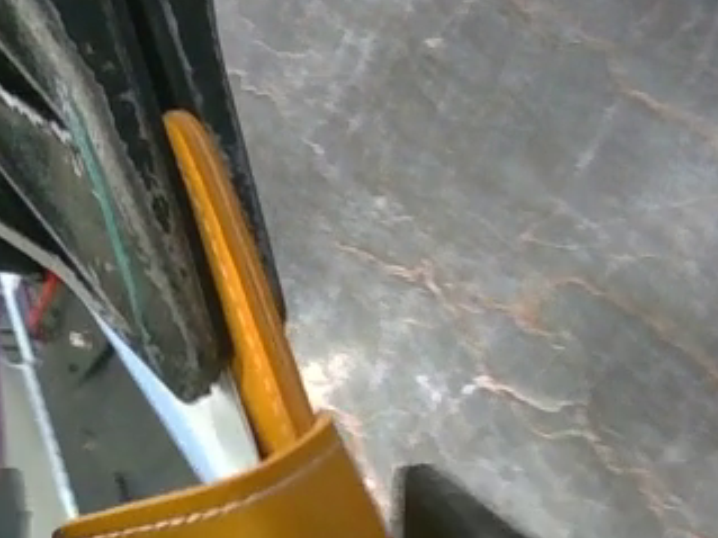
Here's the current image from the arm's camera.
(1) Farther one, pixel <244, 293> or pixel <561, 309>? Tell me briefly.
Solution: Pixel <561, 309> sits farther back.
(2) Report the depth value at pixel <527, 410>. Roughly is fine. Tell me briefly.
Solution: Estimated at 32 cm.
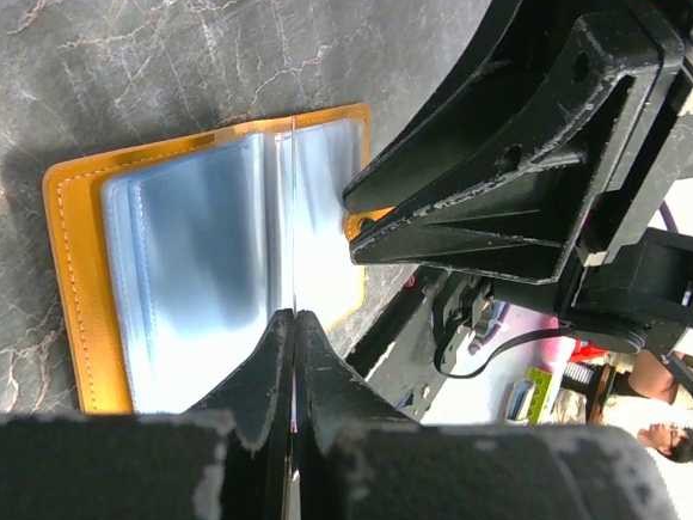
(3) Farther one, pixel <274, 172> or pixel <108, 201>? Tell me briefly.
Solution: Pixel <274, 172> sits farther back.
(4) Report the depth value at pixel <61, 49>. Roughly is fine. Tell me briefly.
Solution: Estimated at 12 cm.
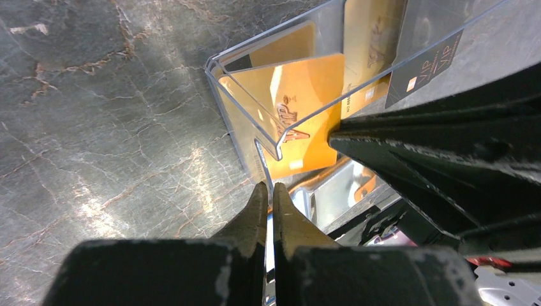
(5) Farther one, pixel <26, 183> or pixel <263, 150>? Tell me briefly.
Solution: Pixel <263, 150> sits farther back.
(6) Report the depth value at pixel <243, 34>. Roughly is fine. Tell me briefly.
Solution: Estimated at 13 cm.
